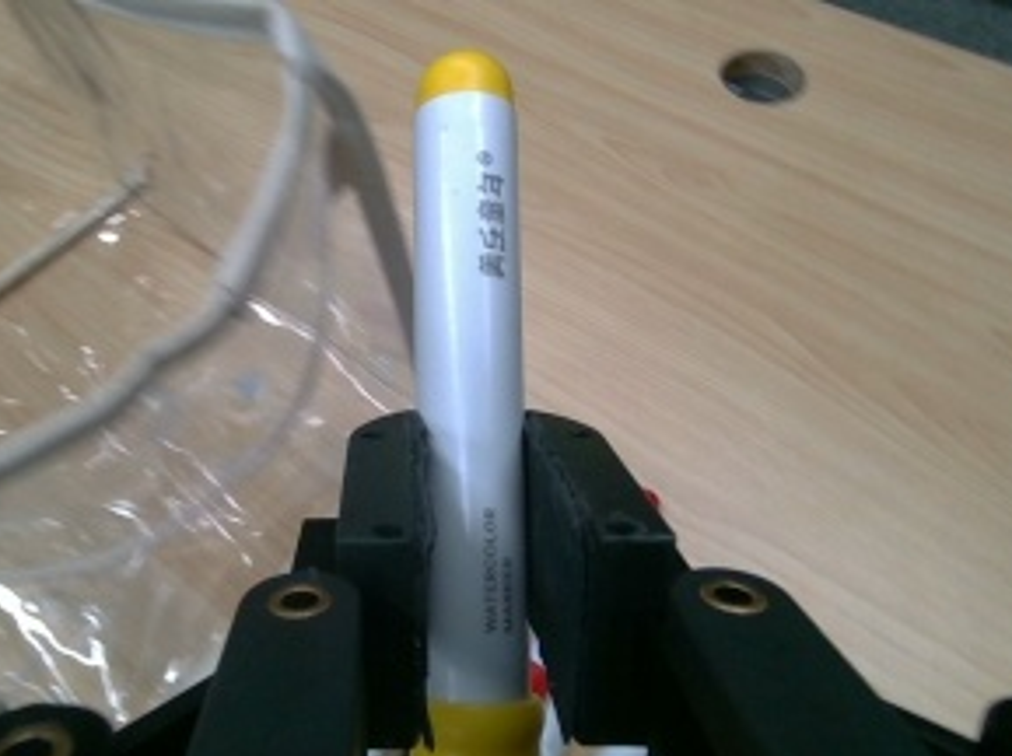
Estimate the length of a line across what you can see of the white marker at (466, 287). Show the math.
Actual span ≈ 9.2 cm
Edge pixels: (460, 53), (478, 701)
Span in pixels = √((478 - 460)² + (701 - 53)²) = 648 px
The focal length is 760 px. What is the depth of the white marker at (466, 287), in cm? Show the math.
Distance from the camera = focal length × actual span / span in pixels = 760 × 9.2 / 648 = 10.8 cm
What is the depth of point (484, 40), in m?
0.493
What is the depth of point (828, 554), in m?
0.318
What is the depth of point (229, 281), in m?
0.408
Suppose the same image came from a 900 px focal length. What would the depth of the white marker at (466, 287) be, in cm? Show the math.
Distance from the camera = focal length × actual span / span in pixels = 900 × 9.2 / 648 = 12.8 cm
